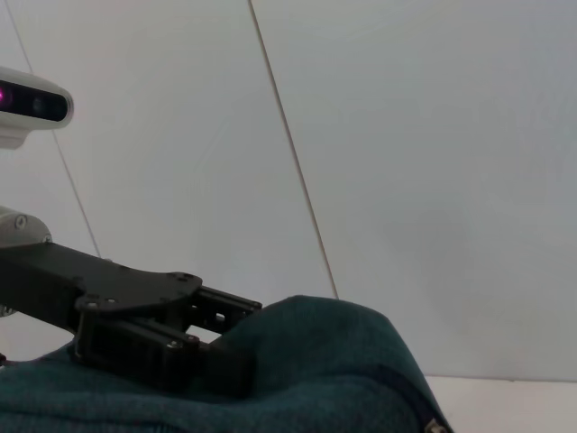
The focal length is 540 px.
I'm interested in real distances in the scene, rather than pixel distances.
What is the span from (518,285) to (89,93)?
51.2cm

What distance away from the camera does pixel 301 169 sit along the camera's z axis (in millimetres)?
512

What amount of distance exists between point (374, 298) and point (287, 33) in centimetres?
25.1

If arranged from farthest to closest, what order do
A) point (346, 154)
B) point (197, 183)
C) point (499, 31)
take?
point (197, 183) > point (346, 154) > point (499, 31)

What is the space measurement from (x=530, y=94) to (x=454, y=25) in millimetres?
74

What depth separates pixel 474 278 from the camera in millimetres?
443

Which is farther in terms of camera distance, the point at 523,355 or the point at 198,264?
the point at 198,264

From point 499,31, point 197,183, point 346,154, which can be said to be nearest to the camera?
point 499,31

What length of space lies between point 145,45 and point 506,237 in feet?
1.330

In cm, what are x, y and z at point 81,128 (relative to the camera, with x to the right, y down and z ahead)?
(-26.3, -11.1, 67.8)

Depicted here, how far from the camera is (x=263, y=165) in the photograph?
1.764 ft

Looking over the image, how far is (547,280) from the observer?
1.342 feet

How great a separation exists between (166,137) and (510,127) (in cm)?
36.2

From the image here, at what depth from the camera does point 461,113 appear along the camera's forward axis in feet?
1.355

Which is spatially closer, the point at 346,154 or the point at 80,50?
the point at 346,154

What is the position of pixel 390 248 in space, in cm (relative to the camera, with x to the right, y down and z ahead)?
(8.5, 2.7, 48.1)

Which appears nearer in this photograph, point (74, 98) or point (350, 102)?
point (350, 102)

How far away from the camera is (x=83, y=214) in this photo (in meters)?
0.731

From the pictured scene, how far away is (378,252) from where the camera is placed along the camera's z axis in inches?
19.27

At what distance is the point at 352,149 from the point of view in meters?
0.476

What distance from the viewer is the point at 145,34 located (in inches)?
22.53

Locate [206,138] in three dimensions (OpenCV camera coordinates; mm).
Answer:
(-92, -83, 569)

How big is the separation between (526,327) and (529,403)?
0.186ft
